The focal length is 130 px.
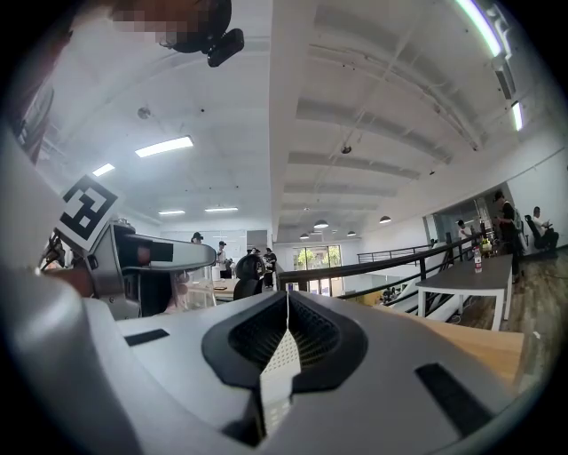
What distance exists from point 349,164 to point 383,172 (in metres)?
1.452

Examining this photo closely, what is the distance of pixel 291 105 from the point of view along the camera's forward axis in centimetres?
78.2

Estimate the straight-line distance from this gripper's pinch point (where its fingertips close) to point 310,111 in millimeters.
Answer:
2990

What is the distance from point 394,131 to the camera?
232.3 centimetres

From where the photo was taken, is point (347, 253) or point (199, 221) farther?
point (347, 253)

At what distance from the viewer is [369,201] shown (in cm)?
618.3

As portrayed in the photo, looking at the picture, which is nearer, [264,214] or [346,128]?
[346,128]

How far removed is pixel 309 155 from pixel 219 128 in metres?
2.398

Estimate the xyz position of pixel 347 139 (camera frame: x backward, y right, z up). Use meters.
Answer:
(-2.062, 1.097, 1.575)

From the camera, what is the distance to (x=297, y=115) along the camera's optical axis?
81.95 inches

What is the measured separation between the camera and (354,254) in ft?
22.651

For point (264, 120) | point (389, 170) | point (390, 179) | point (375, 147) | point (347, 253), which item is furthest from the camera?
point (347, 253)

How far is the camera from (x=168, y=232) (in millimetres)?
5024

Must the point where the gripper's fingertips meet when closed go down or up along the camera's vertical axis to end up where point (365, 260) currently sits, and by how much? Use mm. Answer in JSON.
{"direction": "down", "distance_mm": 1875}

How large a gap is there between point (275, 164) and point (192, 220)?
220.38 inches

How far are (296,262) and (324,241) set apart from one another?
1.836 m

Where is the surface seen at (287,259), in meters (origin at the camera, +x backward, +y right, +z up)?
(-6.866, 0.059, -1.721)

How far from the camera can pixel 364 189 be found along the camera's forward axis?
526.3 centimetres

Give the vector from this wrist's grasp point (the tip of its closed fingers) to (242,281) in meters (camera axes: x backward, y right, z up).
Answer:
(-0.644, -0.258, -0.279)

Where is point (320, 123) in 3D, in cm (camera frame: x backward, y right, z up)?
(-241.4, 72.6, 220.2)

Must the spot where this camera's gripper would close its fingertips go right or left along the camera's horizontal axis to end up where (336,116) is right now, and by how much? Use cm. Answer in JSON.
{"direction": "right", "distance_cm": 99.8}

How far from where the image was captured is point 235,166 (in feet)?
11.868

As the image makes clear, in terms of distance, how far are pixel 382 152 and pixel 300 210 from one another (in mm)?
3957

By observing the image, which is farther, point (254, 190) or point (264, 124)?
point (254, 190)

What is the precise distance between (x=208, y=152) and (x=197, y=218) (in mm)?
3446

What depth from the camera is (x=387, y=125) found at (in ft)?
7.224

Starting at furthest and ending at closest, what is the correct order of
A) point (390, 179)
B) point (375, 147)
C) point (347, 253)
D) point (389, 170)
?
1. point (347, 253)
2. point (390, 179)
3. point (389, 170)
4. point (375, 147)
